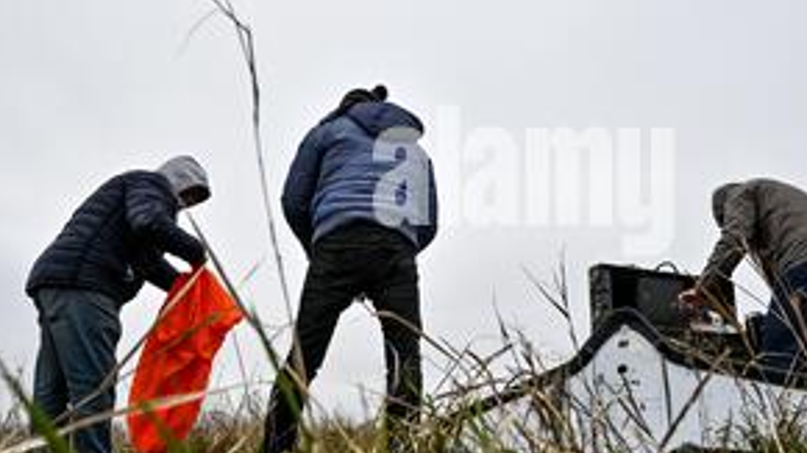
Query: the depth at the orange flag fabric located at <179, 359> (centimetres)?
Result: The depth is 422.5 cm.
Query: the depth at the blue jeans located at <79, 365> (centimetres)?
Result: The depth is 417.4 cm.
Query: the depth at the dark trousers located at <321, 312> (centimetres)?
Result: The depth is 383.9 cm.
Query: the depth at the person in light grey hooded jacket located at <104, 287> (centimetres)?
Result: The depth is 434.4 cm.
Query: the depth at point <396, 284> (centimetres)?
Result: The depth is 393.4 cm.
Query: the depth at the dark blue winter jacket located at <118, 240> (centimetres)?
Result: The depth is 445.4 cm.
